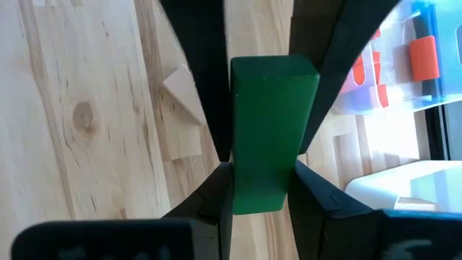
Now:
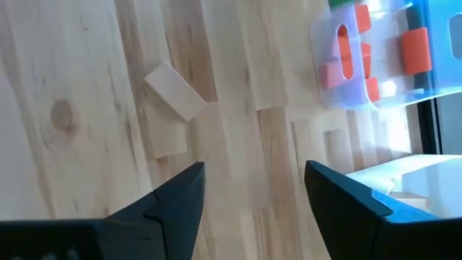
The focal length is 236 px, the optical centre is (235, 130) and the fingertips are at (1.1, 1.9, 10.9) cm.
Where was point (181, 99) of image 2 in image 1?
[196, 102]
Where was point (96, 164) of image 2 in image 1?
[114, 164]
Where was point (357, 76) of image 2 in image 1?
[368, 82]
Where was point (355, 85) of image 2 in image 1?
[365, 91]
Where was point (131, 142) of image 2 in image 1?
[147, 144]
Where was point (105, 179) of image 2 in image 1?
[122, 180]
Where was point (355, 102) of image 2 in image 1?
[365, 107]
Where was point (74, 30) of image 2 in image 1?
[96, 35]
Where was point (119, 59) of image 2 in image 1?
[138, 63]
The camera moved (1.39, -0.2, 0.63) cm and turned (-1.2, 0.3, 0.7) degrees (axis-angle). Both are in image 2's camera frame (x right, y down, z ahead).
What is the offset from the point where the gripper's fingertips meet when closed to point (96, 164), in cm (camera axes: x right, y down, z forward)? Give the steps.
In image 1: (114, 164)
Lens distortion: small
With the camera's turn undone = (114, 164) rotated by (1.2, -0.3, -0.7) degrees = (113, 161)
Shift in x = 113 − 96 = 17 px
Pixels from centre = 113 − 235 = -122 px
Depth = (focal length × move right − pixels from centre × move ahead) / shift = (236 × 1.39 − (-122) × 0.63) / 17 = (328.04 − (-76.86)) / 17 = 404.9 / 17 = 23.8 cm
Right of the camera ≈ -14.2 cm
Down from the camera ≈ 3.4 cm
Offset = (right, down, depth) − fingertips = (-14.2, 3.4, 23.8) − (1.1, 1.9, 10.9) = (-15.3, 1.5, 12.9) cm
Is that point where the fingertips would close? no
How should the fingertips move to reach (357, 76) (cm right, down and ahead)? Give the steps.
In image 1: (368, 82)
Lens distortion: small
With the camera's turn undone = (368, 82) rotated by (1.2, -0.3, -0.7) degrees = (366, 75)
Shift in x = 366 − 357 = 9 px, too small to triangulate
Depth by eye ≈ 27.7 cm
Right of the camera ≈ 14.5 cm
Down from the camera ≈ -6.4 cm
Offset = (right, down, depth) − fingertips = (14.5, -6.4, 27.7) − (1.1, 1.9, 10.9) = (13.4, -8.3, 16.8) cm
Is that point where the fingertips would close? no
